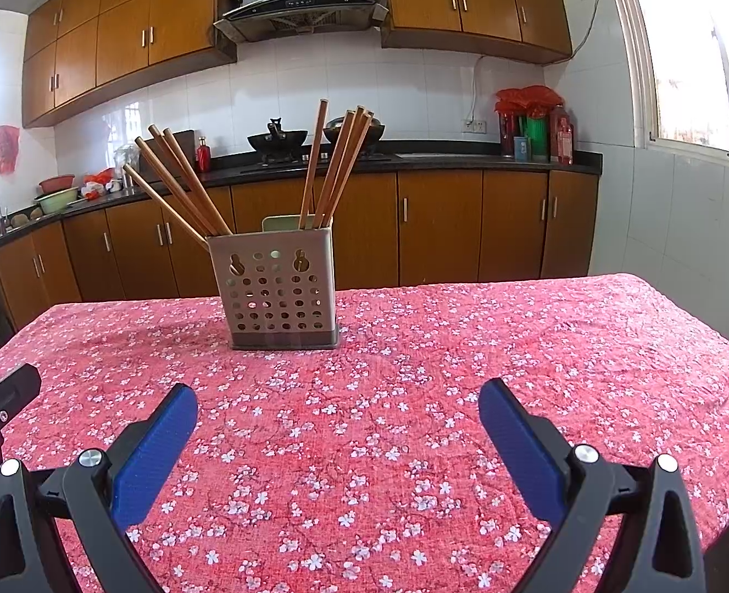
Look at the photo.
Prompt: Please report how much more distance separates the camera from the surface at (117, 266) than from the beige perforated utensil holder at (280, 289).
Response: 116cm

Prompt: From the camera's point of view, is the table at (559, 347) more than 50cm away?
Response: no

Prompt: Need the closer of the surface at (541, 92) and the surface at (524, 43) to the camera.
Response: the surface at (524, 43)

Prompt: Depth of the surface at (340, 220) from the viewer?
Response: 152cm

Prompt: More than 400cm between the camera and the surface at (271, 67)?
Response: no

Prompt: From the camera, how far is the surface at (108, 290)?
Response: 157cm

